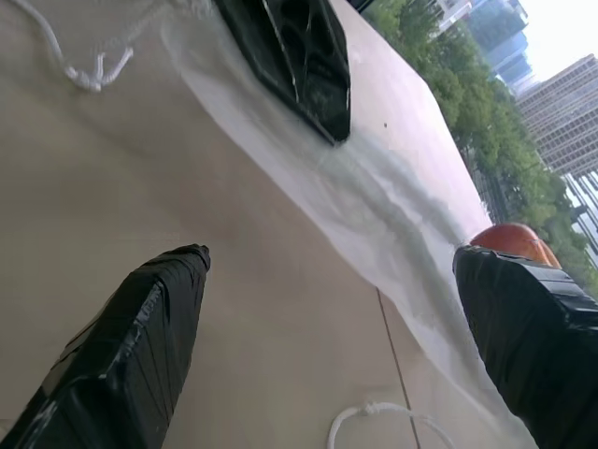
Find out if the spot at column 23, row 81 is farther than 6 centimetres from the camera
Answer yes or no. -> Yes.
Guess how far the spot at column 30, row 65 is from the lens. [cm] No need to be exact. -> It's roughly 14 centimetres from the lens.
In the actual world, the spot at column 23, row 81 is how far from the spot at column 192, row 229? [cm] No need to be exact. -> It comes to 8 centimetres.
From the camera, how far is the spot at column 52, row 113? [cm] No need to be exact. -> I'd estimate 13 centimetres.
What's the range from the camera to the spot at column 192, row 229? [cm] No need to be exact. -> It's about 15 centimetres away.
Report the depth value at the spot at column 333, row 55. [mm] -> The camera is 97 millimetres from the spot at column 333, row 55.
